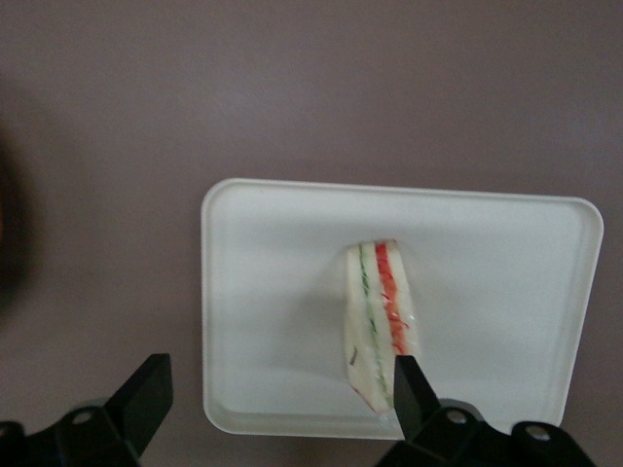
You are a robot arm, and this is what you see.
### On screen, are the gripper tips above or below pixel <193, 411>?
above

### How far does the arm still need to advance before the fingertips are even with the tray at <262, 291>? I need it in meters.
0.206

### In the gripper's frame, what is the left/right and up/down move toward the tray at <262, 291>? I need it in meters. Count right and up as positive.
[-0.038, -0.034]

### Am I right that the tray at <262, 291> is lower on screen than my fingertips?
no

